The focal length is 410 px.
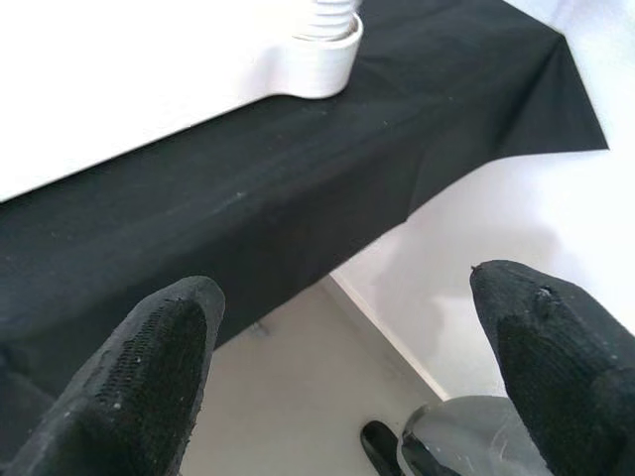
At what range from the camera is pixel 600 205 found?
38.9 cm

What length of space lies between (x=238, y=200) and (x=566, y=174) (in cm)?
35.3

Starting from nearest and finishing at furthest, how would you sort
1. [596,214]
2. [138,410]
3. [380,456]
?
[138,410] < [596,214] < [380,456]

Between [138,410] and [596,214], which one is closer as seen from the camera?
[138,410]

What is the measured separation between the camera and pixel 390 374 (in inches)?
32.63

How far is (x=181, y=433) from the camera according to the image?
0.075 metres

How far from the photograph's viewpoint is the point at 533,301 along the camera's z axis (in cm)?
7.8

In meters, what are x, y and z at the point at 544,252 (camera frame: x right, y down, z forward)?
(0.259, 0.017, 0.465)

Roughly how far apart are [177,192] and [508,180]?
385mm

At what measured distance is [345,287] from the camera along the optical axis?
90.9 centimetres

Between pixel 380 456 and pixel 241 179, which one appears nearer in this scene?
pixel 241 179

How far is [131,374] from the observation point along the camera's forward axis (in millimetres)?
63

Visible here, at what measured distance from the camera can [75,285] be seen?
0.517 ft

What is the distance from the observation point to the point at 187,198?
18.7cm

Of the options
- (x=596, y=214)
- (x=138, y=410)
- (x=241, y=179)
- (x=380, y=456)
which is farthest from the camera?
(x=380, y=456)

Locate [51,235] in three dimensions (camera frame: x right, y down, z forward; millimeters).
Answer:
(-112, -1, 167)

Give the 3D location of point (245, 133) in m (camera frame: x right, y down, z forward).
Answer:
(-0.041, -0.056, 0.217)

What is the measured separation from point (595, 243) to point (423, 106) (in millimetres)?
282

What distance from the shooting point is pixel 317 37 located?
203mm

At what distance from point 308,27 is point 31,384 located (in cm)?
20.0

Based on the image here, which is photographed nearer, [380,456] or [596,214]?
[596,214]

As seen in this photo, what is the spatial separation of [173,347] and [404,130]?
0.684ft

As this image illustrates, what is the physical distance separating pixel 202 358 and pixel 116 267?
0.321ft
